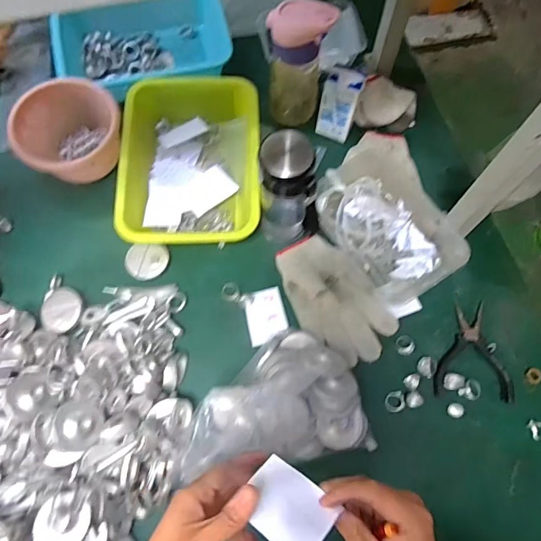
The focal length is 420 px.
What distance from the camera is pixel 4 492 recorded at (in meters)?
0.492

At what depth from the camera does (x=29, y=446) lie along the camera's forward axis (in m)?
0.452

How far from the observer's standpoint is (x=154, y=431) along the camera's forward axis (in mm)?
487

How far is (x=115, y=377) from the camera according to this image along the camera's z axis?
0.522m

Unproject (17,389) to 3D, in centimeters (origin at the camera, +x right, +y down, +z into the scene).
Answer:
(-28.7, 13.6, 48.0)

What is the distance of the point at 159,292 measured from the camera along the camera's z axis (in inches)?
23.43

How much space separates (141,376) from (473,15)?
7.151ft

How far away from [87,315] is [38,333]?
0.215ft

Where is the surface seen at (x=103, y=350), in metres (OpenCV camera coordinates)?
(-0.207, 0.099, 0.519)

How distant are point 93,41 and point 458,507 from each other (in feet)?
3.054

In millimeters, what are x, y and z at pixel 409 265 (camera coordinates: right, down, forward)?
(203, -7, 604)

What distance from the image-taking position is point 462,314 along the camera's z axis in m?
0.593

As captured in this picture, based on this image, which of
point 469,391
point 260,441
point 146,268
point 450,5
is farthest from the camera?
point 450,5

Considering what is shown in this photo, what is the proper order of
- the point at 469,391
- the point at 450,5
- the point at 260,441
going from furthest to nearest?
the point at 450,5
the point at 469,391
the point at 260,441

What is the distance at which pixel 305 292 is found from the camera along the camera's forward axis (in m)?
0.604

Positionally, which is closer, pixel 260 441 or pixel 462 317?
pixel 260 441

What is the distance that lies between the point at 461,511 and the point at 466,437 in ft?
0.343

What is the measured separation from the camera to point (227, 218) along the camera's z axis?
65.0cm

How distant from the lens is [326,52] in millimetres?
737

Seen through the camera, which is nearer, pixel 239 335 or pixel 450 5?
pixel 239 335

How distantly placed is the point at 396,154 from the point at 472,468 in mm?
477

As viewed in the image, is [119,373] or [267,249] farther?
[267,249]

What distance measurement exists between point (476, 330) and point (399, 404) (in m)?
0.157
